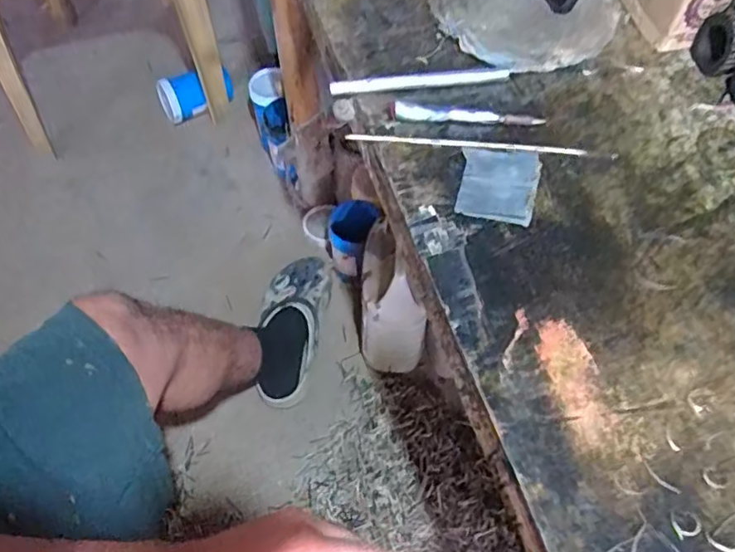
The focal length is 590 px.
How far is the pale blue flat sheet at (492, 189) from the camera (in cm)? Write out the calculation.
Edge pixels: (461, 180), (537, 192)
Real span across the view ≈ 6.4 cm
Span in pixels = sqrt((537 - 461)^2 + (192 - 180)^2) = 77 px
Distance = focal length * real span / span in pixels = 590 * 6.4 / 77 = 49.0 cm
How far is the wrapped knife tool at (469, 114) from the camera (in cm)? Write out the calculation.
Edge pixels: (392, 110), (542, 125)
Real span across the view ≈ 13.2 cm
Span in pixels = sqrt((542 - 392)^2 + (125 - 110)^2) = 151 px
Distance = focal length * real span / span in pixels = 590 * 13.2 / 151 = 51.6 cm
